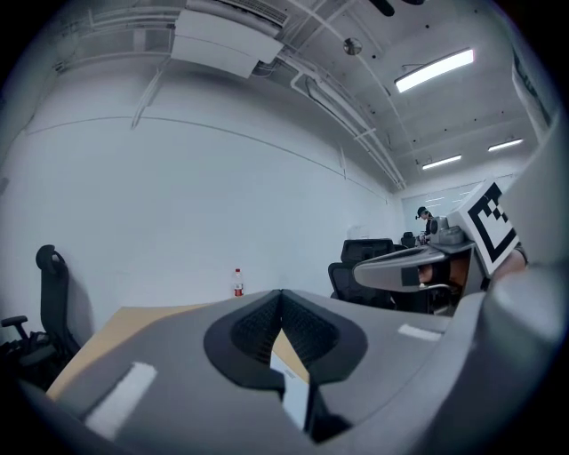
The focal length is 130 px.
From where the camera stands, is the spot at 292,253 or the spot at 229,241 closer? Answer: the spot at 229,241
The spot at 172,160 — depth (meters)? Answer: 0.74 metres
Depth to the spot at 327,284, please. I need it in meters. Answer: 1.49 metres
